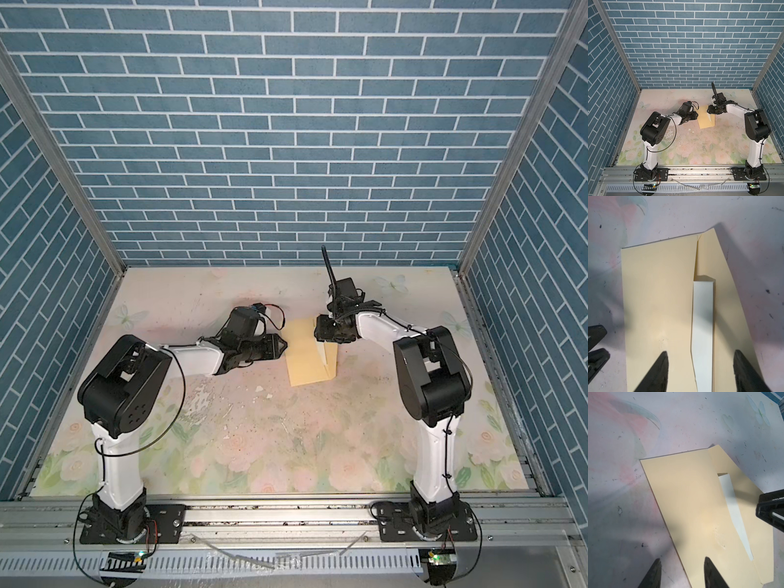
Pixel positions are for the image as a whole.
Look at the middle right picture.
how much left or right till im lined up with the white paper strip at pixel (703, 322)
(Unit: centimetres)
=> right: 0.6 cm
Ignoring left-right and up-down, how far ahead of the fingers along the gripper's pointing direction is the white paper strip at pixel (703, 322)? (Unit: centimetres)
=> 3.8 cm
